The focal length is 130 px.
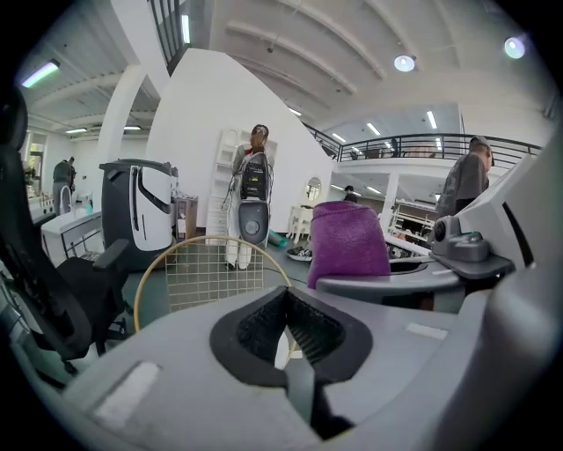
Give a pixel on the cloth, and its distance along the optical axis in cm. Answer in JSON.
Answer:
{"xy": [347, 242], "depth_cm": 10.9}

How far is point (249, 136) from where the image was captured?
200.4cm

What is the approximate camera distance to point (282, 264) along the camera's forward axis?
6.050 feet

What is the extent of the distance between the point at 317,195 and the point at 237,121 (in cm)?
236.4

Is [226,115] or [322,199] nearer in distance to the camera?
[226,115]

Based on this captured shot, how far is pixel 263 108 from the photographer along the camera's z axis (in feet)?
6.657

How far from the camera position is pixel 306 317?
0.260ft

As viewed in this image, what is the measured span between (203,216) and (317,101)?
710.4 centimetres

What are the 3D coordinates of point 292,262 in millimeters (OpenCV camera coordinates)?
(134, 591, 1960)

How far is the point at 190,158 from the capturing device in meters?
1.737

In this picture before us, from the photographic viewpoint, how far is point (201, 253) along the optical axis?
5.163ft

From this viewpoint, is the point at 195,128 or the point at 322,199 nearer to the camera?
the point at 195,128

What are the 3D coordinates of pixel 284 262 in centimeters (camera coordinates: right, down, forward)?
(1.4, 58.4, 189.4)

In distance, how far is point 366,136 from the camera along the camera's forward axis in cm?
597.8

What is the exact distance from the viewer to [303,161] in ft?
8.985

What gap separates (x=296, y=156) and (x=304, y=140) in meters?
0.444

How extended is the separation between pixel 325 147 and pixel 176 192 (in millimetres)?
5302

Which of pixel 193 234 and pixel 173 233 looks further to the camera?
pixel 193 234
